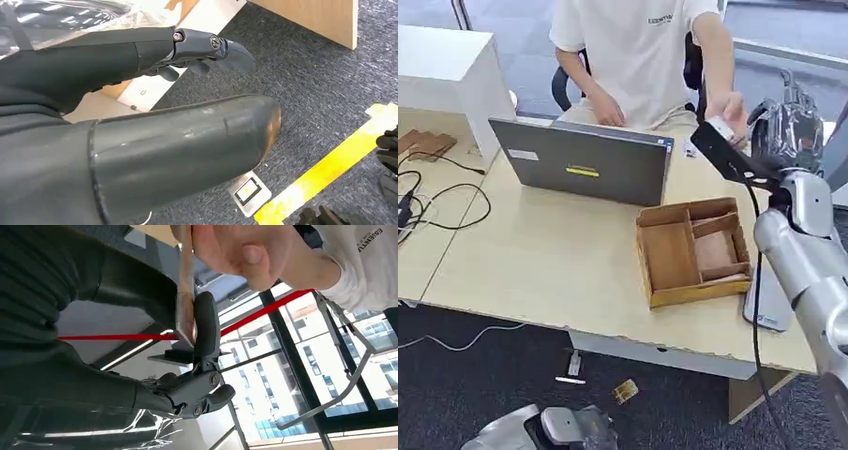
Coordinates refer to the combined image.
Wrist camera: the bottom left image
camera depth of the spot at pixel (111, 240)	1.4 metres.
